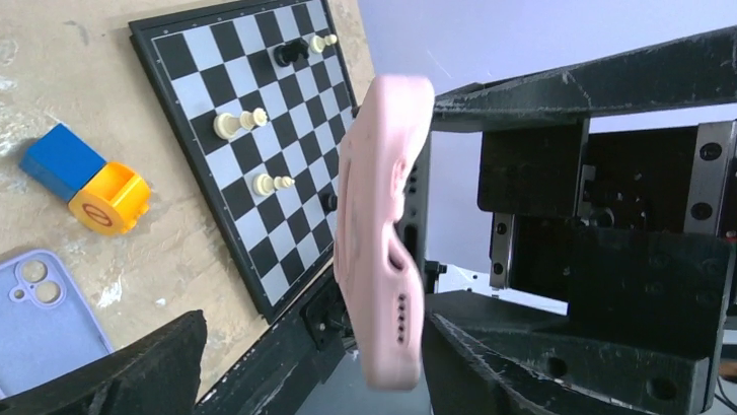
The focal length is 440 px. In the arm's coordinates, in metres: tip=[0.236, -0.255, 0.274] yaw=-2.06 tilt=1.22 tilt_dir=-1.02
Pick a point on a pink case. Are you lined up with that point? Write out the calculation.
Pink case: pixel (378, 278)
Going straight down, the gripper lands at: (15, 302)
Offset right in the image ≈ -0.037 m (measured parallel to the ground, though from here the point appears right of the landing spot)
Offset up in the image ≈ 0.012 m
Image right, in the arm's axes = (cos(yaw), sin(yaw)) = (cos(-2.06), sin(-2.06)) = (-0.470, -0.883)
Image up, in the arm's axes = (-sin(yaw), cos(yaw)) = (0.883, -0.470)
Move = offset right · image right + offset up · image up = -0.037 · (-0.470, -0.883) + 0.012 · (0.883, -0.470) = (0.028, 0.027) m
New position = tip + move = (0.236, -0.255) + (0.028, 0.027) = (0.264, -0.228) m
Distance to move = √(0.028² + 0.027²) = 0.039 m
Lined up (within 0.02 m)? 0.039 ≥ 0.02, so no
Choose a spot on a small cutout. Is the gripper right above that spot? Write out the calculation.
Small cutout: pixel (47, 293)
Going straight down, the gripper lands at: (15, 302)
Offset right in the image ≈ 0.020 m
Offset up in the image ≈ 0.006 m
Image right, in the arm's axes = (cos(yaw), sin(yaw)) = (cos(-2.06), sin(-2.06)) = (-0.470, -0.883)
Image up, in the arm's axes = (-sin(yaw), cos(yaw)) = (0.883, -0.470)
Move = offset right · image right + offset up · image up = 0.020 · (-0.470, -0.883) + 0.006 · (0.883, -0.470) = (-0.004, -0.020) m
New position = tip + move = (0.236, -0.255) + (-0.004, -0.020) = (0.232, -0.275) m
Distance to move = √((-0.004)² + (-0.020)²) = 0.02040 m
Lined up (within 0.02 m)? 0.02040 ≥ 0.02, so no
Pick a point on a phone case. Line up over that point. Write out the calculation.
Phone case: pixel (26, 339)
Going straight down, the gripper lands at: (15, 302)
Offset right in the image ≈ 0.009 m
Offset up in the image ≈ -0.026 m
Image right, in the arm's axes = (cos(yaw), sin(yaw)) = (cos(-2.06), sin(-2.06)) = (-0.470, -0.883)
Image up, in the arm's axes = (-sin(yaw), cos(yaw)) = (0.883, -0.470)
Move = offset right · image right + offset up · image up = 0.009 · (-0.470, -0.883) + (-0.026) · (0.883, -0.470) = (-0.027, 0.004) m
New position = tip + move = (0.236, -0.255) + (-0.027, 0.004) = (0.209, -0.251) m
Distance to move = √((-0.027)² + 0.004²) = 0.027 m
Lined up to begin with (within 0.02 m)? 0.027 ≥ 0.02, so no
